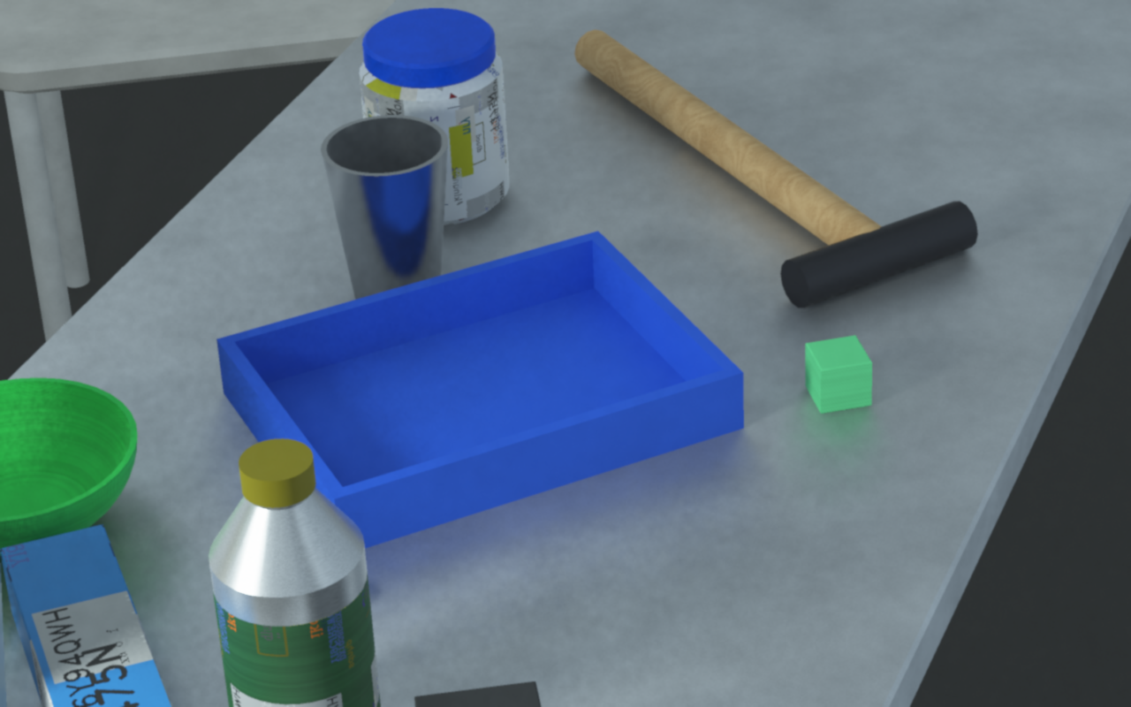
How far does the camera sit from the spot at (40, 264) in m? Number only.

2.65

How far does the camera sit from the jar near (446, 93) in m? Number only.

1.53

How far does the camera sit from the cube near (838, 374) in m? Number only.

1.39

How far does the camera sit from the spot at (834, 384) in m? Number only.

1.40

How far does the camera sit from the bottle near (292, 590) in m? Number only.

1.13

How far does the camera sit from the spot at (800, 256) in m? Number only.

1.48

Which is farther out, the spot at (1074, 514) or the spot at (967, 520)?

spot at (1074, 514)

